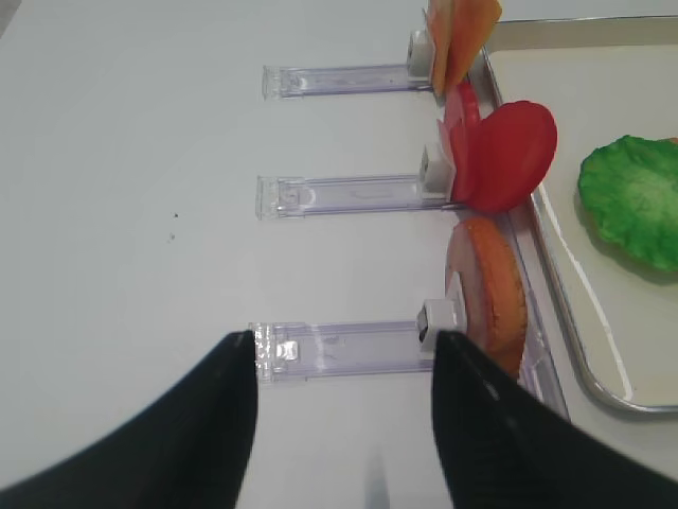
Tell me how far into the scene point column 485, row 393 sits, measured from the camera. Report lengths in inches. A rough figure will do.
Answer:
3
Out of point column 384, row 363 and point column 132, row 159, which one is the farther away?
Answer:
point column 132, row 159
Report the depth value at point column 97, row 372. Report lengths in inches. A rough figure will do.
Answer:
13
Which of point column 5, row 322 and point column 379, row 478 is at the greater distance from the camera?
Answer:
point column 5, row 322
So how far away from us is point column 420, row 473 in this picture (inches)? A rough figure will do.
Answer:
11
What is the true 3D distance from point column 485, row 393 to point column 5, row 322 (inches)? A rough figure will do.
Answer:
14
